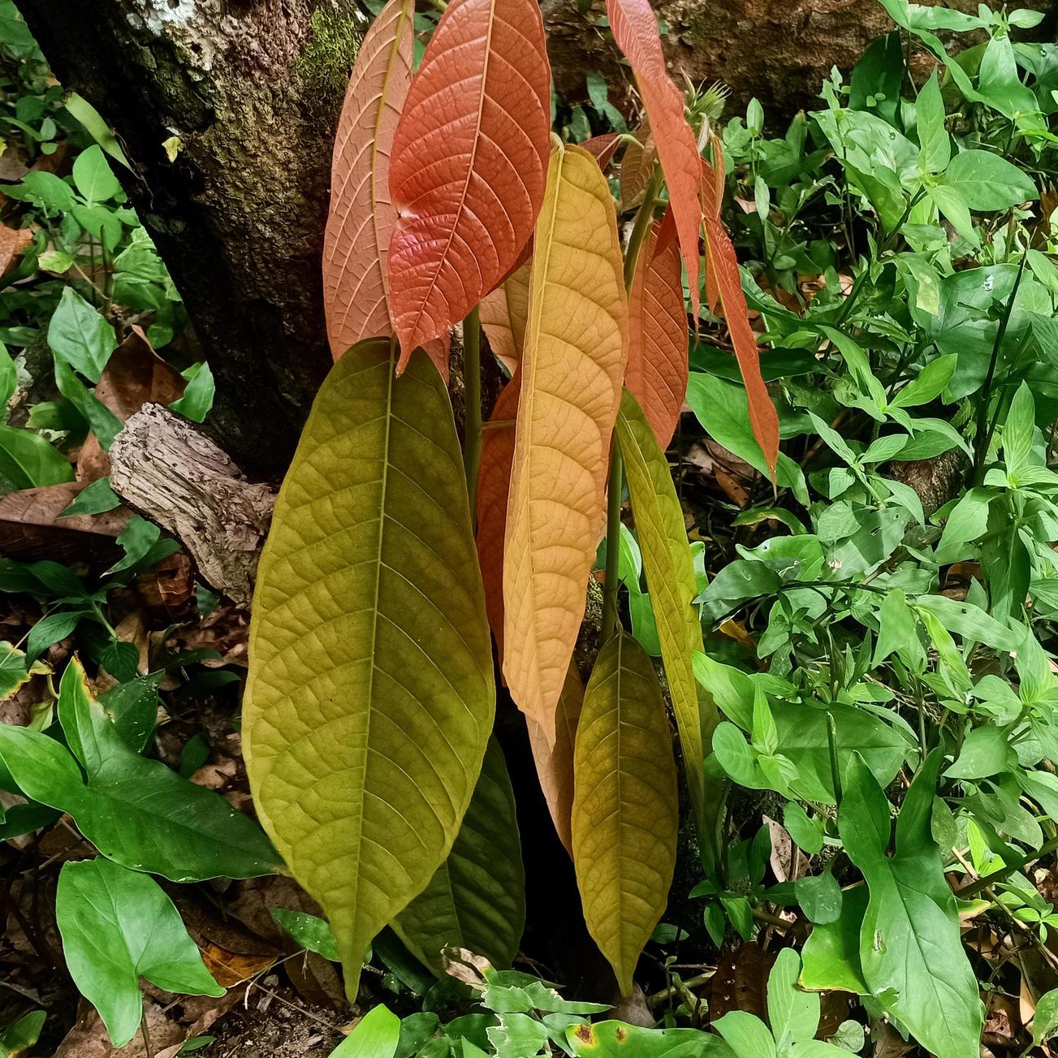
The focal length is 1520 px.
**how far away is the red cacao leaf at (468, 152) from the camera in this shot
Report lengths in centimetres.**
Around 64.0 cm.

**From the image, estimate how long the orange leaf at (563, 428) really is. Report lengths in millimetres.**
Around 257 mm.

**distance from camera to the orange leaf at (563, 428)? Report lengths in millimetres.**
Around 682 mm.

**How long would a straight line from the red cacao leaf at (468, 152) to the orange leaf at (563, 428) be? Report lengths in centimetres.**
Around 12.7 cm.

